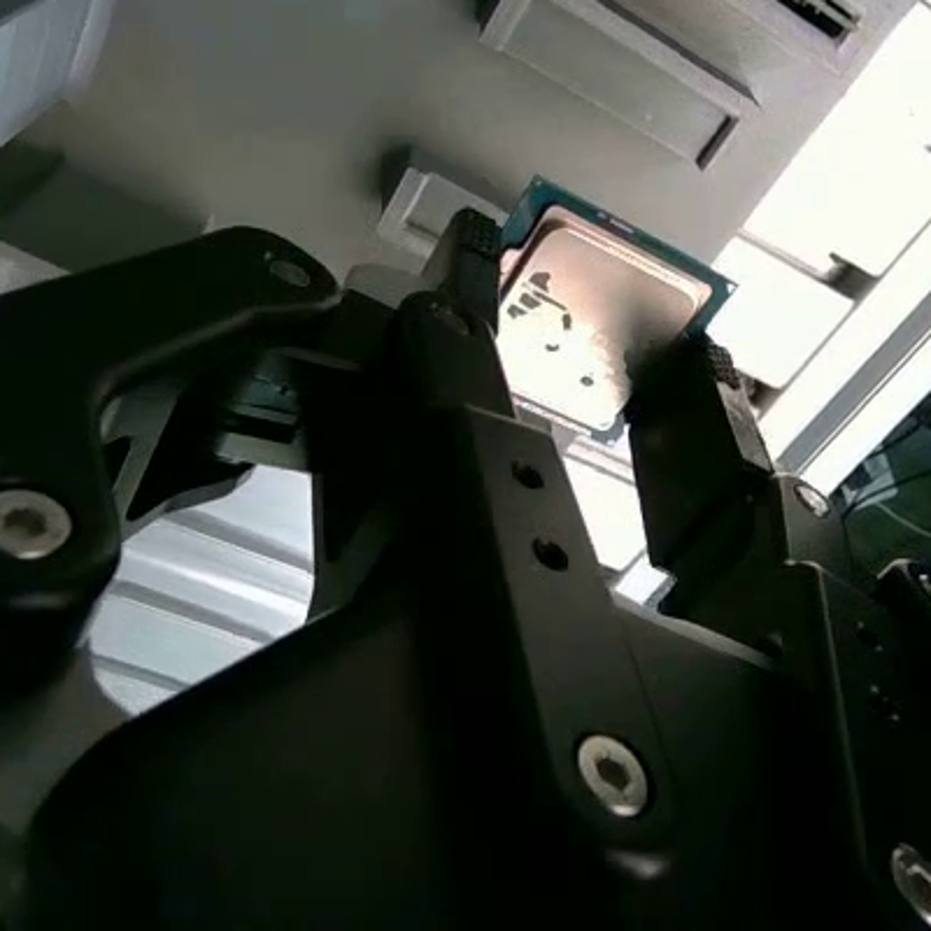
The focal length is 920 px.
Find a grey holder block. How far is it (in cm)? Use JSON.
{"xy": [559, 29], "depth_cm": 18.1}
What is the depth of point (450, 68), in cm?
19.4
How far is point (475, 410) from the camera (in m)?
0.10
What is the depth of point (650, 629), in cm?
8.7
